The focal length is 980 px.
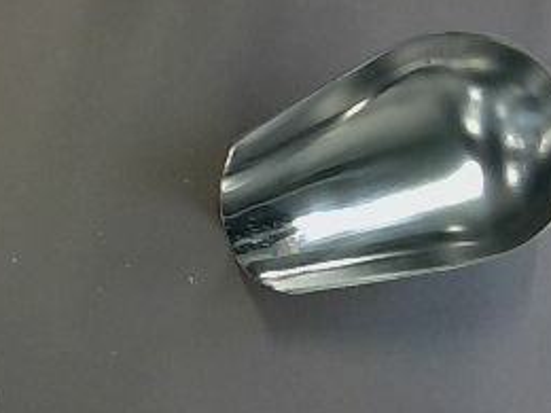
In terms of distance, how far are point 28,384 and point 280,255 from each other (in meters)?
0.12

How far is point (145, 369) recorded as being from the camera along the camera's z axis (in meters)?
0.41

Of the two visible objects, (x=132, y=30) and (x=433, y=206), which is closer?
(x=433, y=206)

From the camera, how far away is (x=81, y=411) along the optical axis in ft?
1.31

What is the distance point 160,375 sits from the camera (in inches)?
16.03

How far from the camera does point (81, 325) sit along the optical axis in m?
0.41

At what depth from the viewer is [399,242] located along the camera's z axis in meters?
0.41

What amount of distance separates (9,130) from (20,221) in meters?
0.04

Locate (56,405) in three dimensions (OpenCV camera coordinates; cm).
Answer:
(-8.9, 8.1, 39.9)

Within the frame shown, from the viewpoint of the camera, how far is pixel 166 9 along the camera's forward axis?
44.7 centimetres

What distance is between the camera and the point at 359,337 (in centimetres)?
42.0

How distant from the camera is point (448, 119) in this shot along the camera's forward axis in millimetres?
420

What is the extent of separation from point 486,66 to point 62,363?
0.22 metres

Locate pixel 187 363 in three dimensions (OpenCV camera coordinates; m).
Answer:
(-0.037, 0.065, 0.410)

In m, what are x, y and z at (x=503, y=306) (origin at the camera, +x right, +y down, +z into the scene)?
(0.097, 0.042, 0.430)

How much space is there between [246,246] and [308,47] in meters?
0.10

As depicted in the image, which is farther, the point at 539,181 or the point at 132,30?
the point at 132,30

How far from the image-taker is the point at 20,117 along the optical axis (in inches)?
16.81

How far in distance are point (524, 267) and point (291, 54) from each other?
0.14 meters

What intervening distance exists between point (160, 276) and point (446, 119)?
0.454 feet
